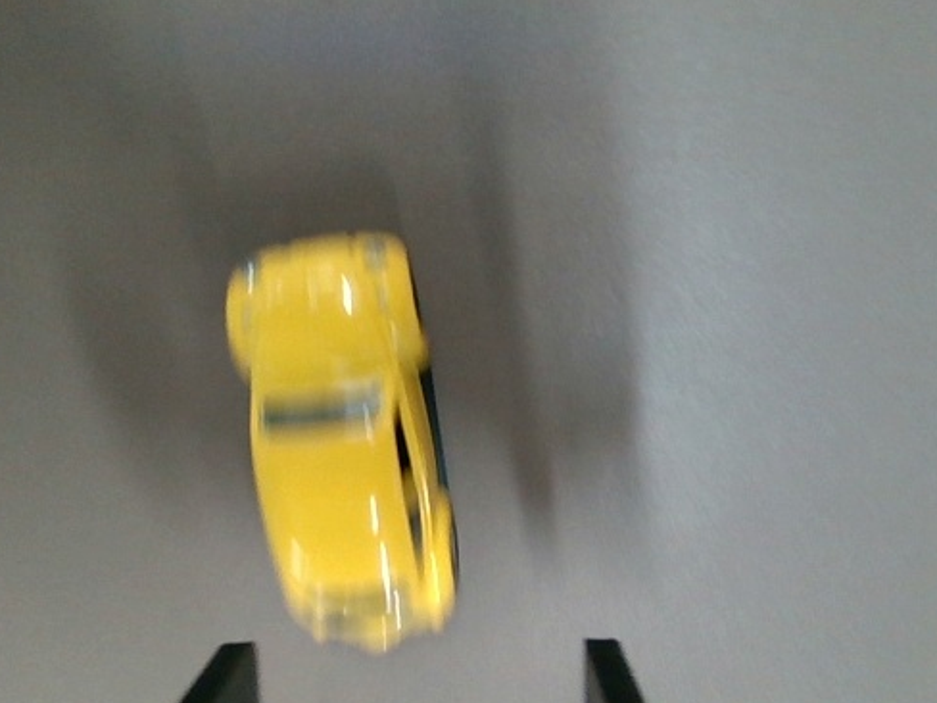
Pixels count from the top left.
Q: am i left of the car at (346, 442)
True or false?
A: false
